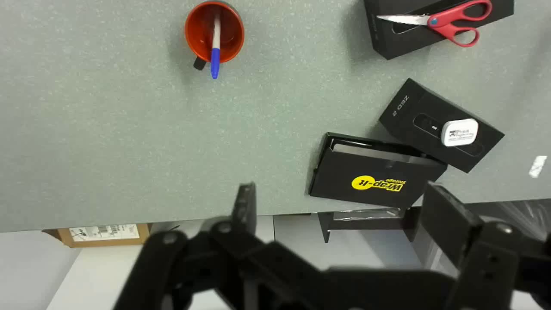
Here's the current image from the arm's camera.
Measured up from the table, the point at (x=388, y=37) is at 7.8 cm.
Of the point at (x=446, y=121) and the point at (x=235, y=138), the point at (x=446, y=121) is higher.
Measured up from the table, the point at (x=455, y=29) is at 8.6 cm.
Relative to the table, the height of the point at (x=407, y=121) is 7.3 cm.
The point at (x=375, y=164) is 6.0 cm above the table.
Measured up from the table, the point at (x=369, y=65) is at 0.0 cm.
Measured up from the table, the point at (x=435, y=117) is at 7.8 cm.
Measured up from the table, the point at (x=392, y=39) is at 7.8 cm.
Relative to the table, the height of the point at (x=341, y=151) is 5.9 cm.
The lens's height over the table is 59.1 cm.
